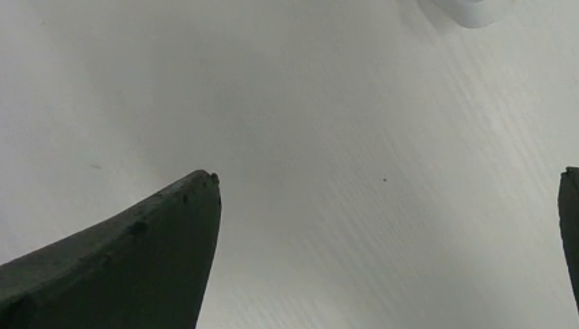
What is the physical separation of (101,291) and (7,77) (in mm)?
183

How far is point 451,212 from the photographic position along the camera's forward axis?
0.888 feet

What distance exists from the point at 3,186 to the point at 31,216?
1.6 centimetres

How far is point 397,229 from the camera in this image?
0.271 metres

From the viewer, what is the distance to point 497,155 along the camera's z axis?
0.877 ft

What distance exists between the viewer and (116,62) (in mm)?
254

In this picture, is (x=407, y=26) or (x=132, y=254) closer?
(x=132, y=254)

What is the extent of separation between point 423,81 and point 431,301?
104mm

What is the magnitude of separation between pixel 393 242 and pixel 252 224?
65mm

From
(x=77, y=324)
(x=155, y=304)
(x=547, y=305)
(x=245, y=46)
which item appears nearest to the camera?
(x=77, y=324)

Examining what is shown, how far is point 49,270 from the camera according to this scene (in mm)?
96

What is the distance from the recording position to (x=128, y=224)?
0.377 ft

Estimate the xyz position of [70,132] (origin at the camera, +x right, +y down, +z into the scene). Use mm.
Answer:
(-88, -14, 258)

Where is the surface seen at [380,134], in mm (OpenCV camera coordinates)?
(42, -14, 263)

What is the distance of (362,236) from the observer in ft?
0.887

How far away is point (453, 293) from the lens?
0.907ft

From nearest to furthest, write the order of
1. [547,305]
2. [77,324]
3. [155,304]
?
[77,324]
[155,304]
[547,305]

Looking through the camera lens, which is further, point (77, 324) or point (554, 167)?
point (554, 167)

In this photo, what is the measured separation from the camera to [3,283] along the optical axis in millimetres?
92

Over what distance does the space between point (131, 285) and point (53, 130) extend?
167mm

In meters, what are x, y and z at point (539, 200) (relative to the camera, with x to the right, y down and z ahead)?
(0.122, 0.018, 0.272)

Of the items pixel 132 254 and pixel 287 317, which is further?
pixel 287 317

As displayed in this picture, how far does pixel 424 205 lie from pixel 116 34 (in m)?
0.154
